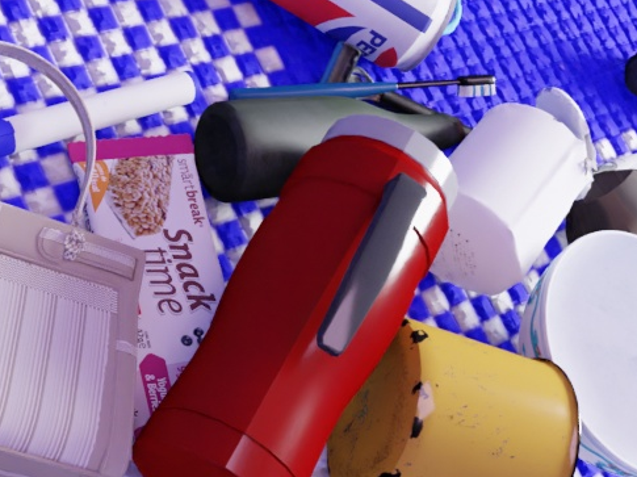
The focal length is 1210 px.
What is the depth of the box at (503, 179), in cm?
72.3
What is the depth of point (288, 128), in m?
0.664
